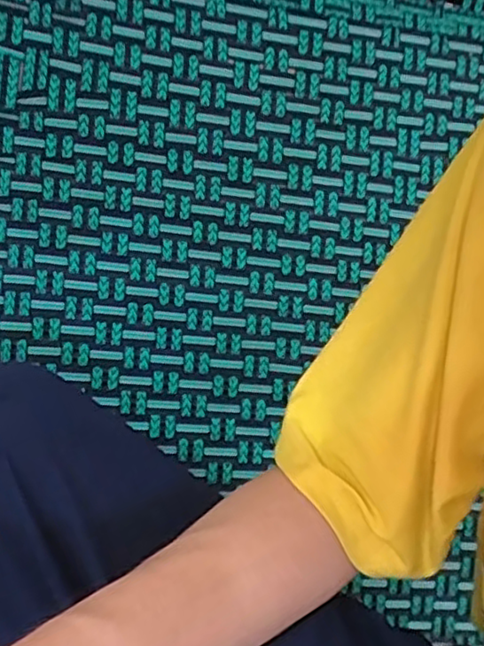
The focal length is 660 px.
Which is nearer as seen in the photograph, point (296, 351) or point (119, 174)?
point (119, 174)

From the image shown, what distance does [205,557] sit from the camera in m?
0.29

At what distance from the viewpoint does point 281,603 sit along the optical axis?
0.32 m

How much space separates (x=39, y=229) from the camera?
0.55m

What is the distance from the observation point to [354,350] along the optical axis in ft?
1.18

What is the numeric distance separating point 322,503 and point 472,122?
48.7cm

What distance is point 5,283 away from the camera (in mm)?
548

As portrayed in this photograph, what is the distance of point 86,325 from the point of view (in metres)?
0.57

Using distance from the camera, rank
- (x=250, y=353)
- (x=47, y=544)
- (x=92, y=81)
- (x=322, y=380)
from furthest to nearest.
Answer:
(x=250, y=353), (x=92, y=81), (x=322, y=380), (x=47, y=544)

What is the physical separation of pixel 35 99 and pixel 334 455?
0.39 meters

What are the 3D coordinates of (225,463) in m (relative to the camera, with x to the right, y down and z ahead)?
(-0.016, 0.131, 0.620)

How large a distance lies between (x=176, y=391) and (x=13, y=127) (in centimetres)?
27.2

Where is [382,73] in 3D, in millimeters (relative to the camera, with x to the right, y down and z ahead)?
(137, -244, 643)

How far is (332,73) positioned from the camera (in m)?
0.62

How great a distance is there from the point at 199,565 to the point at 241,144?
41.8cm

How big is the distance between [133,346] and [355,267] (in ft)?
0.75

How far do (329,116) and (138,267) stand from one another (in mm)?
234

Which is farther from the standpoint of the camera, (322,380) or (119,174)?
(119,174)

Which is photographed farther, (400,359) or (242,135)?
(242,135)

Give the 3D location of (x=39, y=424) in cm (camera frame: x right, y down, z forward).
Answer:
(-10.3, 5.2, 33.2)

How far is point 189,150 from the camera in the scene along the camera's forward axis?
586 millimetres

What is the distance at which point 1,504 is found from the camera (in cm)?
30.7

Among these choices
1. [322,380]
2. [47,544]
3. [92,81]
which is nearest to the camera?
[47,544]
